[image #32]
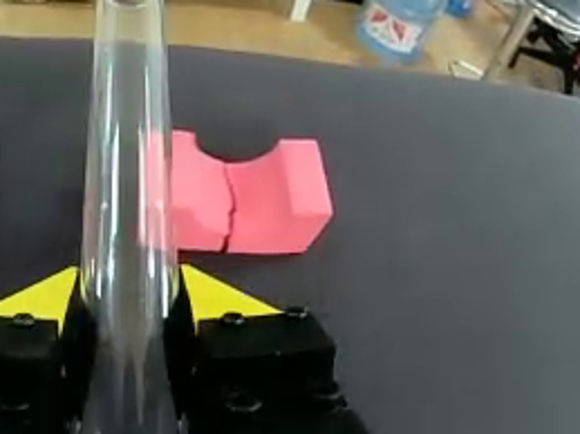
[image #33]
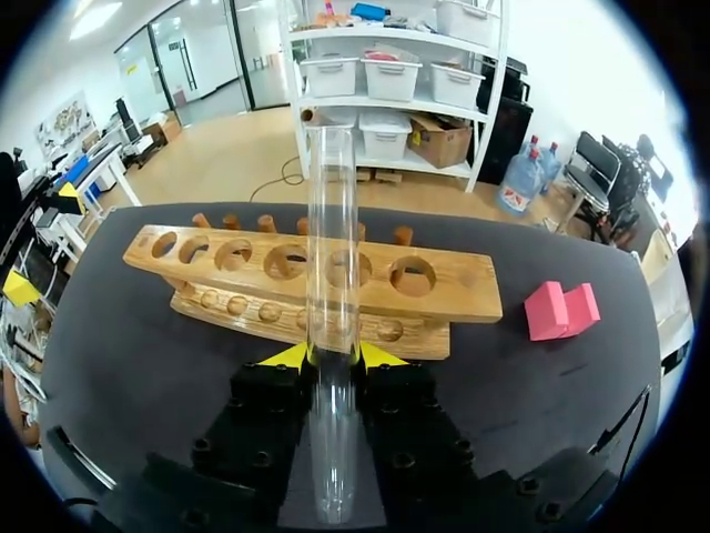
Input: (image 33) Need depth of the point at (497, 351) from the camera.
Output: The point at (497, 351) appears at a camera distance of 15.1 centimeters.
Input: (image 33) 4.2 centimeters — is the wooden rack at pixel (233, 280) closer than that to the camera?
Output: No
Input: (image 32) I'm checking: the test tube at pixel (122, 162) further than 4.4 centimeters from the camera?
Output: Yes
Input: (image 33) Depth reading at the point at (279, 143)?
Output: Looking through the camera, the point at (279, 143) is about 196.6 centimeters away.
